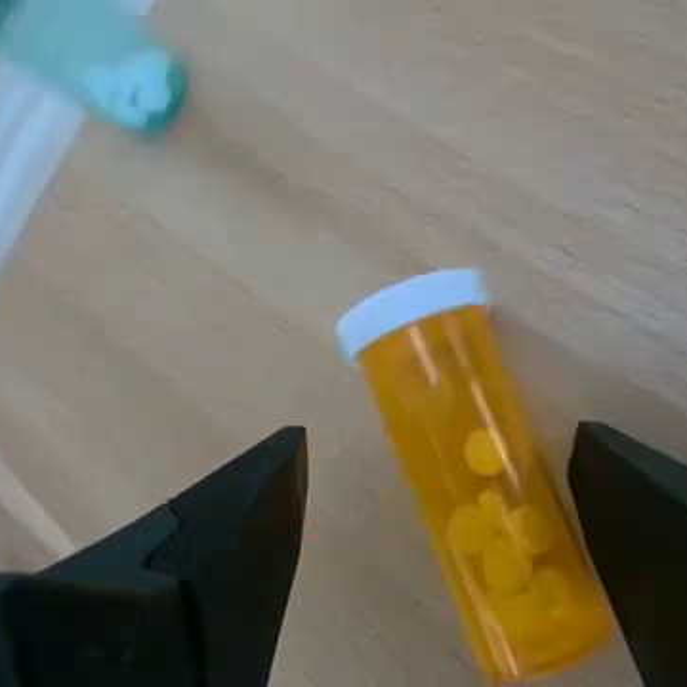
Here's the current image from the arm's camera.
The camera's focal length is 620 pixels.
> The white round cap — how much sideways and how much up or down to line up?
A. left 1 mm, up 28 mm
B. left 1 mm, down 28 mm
A. left 1 mm, up 28 mm
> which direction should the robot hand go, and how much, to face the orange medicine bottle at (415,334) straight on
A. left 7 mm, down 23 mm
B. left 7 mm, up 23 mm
B. left 7 mm, up 23 mm
